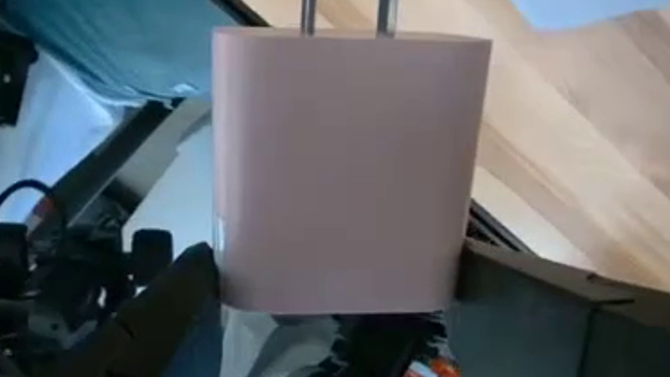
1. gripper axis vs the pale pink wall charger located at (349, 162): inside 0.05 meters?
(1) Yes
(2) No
1
